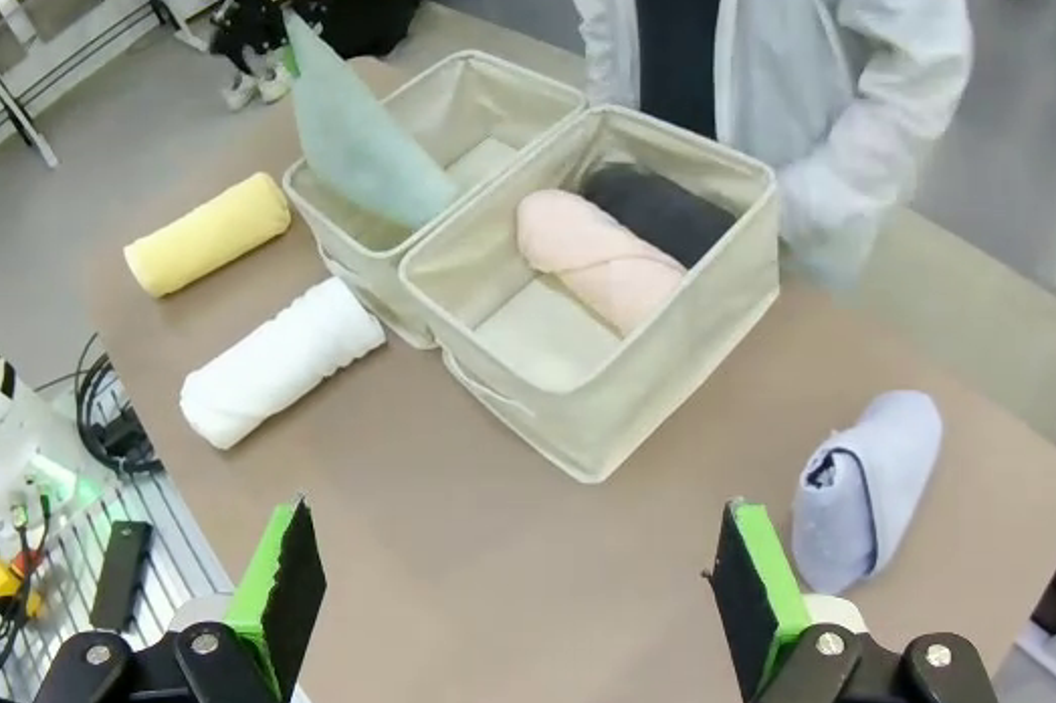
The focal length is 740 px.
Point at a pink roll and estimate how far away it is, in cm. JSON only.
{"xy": [622, 277], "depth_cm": 64.0}
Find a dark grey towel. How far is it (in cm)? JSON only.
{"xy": [653, 207], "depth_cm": 68.7}
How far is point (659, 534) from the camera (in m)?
0.568
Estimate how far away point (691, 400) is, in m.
0.636
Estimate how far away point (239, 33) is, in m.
0.593
